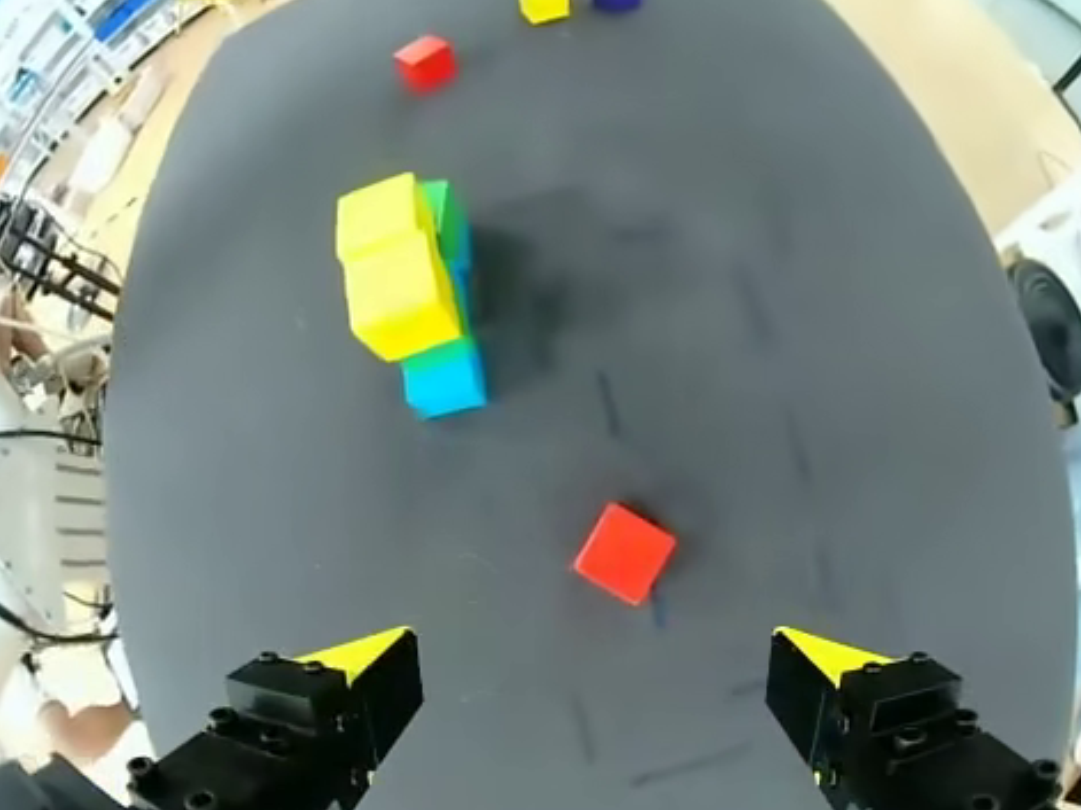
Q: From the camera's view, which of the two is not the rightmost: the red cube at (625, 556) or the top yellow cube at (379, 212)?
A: the top yellow cube
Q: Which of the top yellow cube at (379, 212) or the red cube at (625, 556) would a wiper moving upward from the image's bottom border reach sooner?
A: the red cube
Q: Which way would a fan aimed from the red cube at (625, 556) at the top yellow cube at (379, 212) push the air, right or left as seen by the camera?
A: left
